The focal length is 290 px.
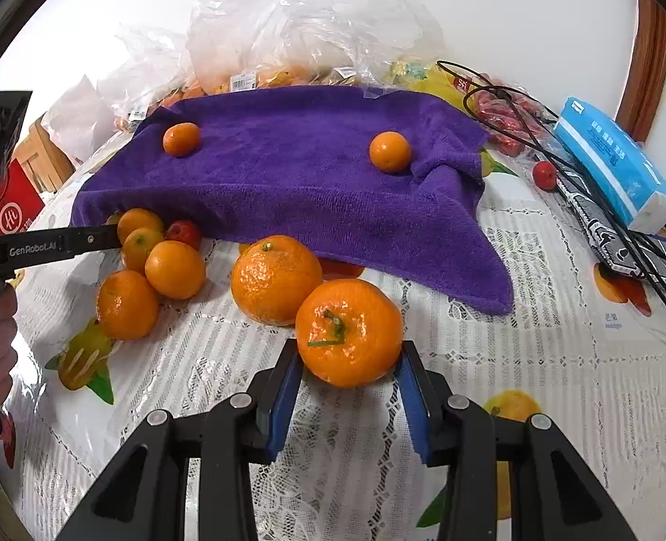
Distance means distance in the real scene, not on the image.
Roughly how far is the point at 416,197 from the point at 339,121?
0.190m

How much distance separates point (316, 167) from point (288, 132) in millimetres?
81

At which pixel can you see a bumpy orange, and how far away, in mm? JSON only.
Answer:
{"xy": [275, 277], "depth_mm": 116}

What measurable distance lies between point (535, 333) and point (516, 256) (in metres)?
0.056

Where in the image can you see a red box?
(14,210)

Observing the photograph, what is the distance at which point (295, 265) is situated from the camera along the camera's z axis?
120 millimetres

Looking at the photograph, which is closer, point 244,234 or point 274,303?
point 274,303

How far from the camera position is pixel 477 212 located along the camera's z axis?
18.6cm

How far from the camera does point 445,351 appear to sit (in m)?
0.126

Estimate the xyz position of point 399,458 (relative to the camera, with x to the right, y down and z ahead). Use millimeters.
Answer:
(26, 78, 97)

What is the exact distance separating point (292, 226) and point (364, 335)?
0.268ft

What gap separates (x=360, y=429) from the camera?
0.352 ft

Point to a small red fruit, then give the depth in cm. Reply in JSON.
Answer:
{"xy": [544, 174], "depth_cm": 19.8}

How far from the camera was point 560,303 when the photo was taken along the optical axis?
133 mm

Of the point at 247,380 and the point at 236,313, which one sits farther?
the point at 236,313

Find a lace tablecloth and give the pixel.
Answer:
(552, 378)

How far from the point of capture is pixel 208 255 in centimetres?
17.3

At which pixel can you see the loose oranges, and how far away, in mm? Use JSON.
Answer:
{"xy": [175, 268], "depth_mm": 136}

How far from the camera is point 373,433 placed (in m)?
0.106

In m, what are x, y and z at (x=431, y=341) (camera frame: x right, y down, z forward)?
(0.047, 0.034, 0.130)

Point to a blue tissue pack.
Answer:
(615, 162)

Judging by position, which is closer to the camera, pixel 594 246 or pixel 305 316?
pixel 305 316

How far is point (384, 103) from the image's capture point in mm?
260
